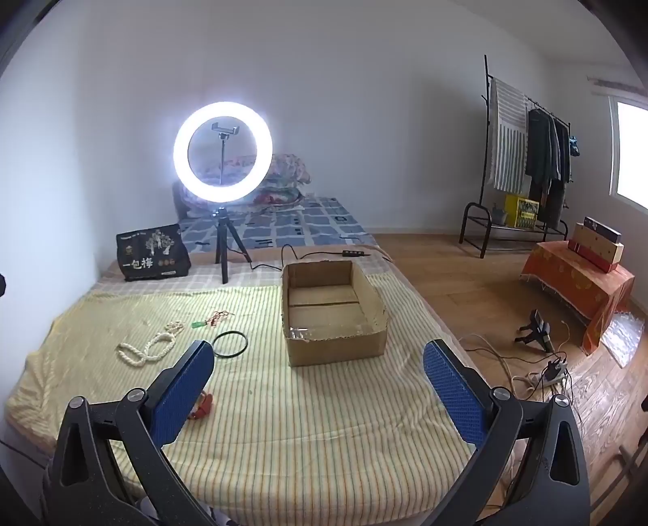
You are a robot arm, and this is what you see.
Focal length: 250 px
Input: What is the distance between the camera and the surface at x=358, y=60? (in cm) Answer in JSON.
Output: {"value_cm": 136.4}
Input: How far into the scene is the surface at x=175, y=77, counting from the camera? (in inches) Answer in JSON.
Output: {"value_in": 37.0}
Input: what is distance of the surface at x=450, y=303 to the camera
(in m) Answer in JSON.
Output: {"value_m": 1.113}
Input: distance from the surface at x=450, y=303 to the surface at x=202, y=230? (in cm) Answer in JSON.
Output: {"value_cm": 125.3}
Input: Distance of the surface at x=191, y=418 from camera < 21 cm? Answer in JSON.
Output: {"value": false}
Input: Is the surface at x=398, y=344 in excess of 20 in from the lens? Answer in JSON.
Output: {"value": false}
